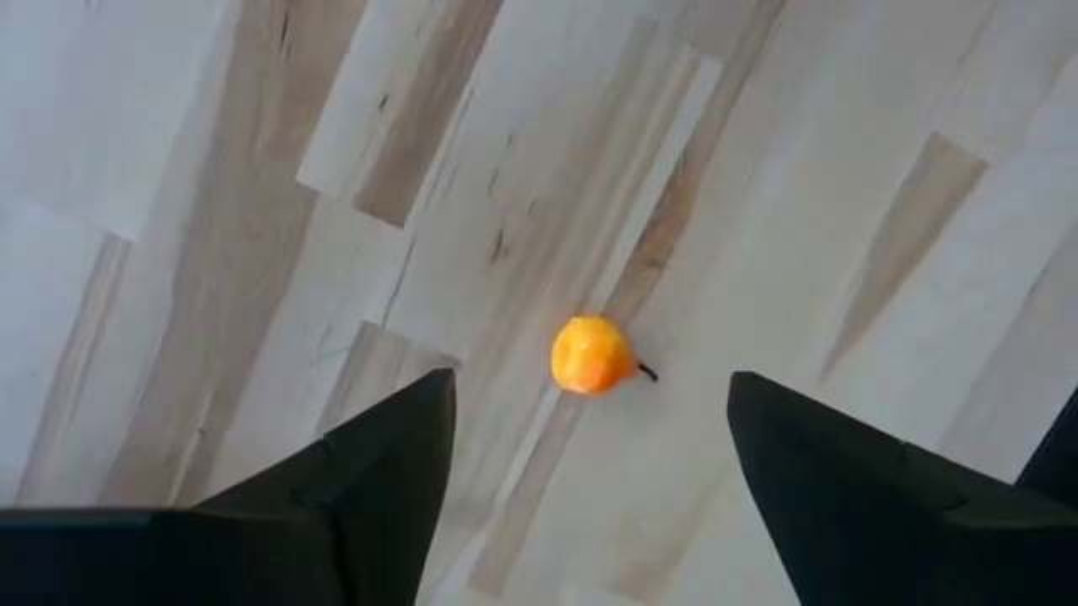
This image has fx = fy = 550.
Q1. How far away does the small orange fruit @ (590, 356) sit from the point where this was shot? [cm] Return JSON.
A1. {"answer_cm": 20.7}

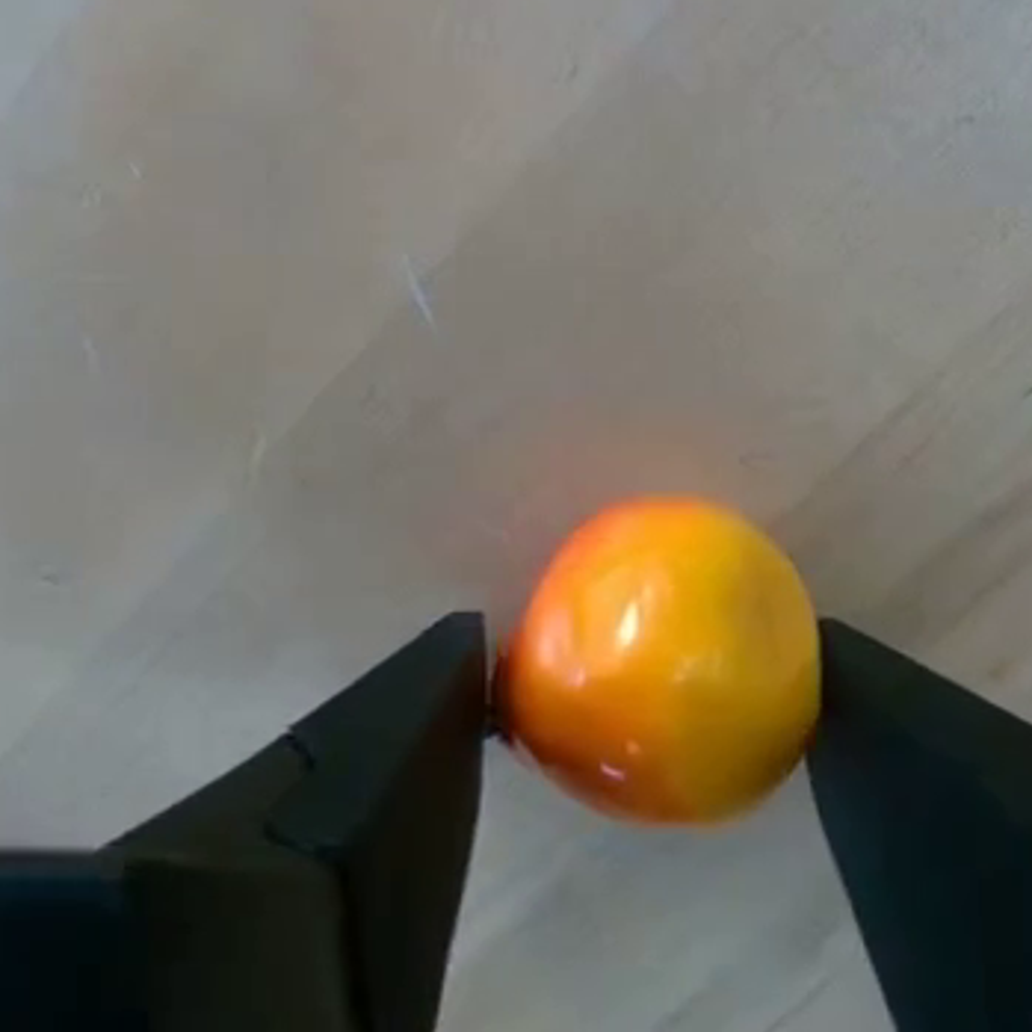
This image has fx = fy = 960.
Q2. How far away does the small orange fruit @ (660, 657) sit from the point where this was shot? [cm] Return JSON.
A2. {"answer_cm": 8.3}

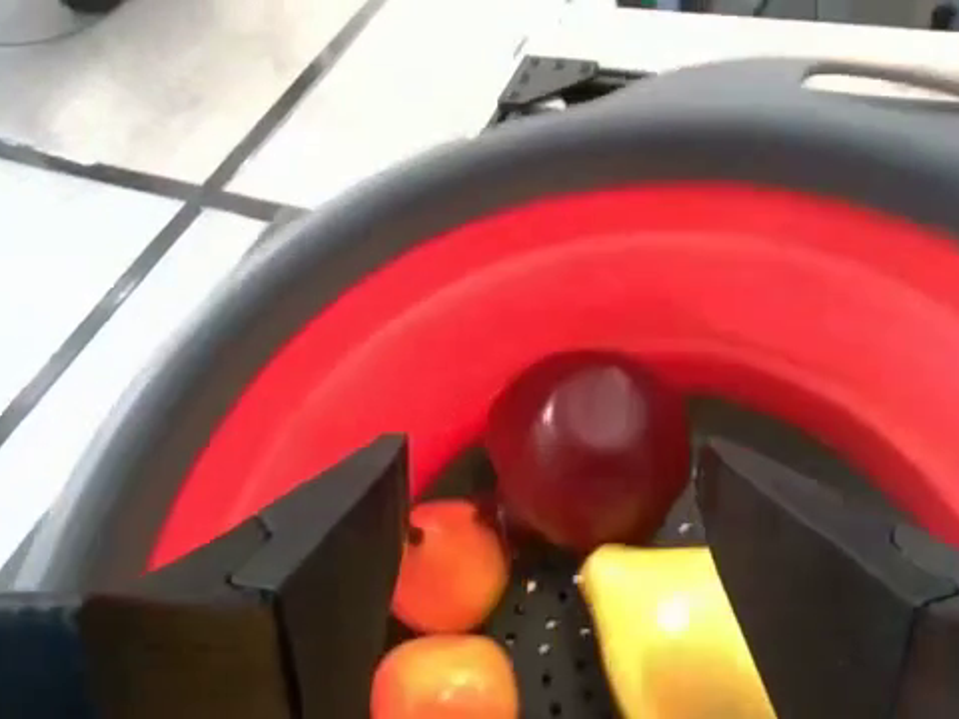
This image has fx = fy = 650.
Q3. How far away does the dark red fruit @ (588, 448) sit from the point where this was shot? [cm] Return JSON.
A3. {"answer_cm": 14.0}

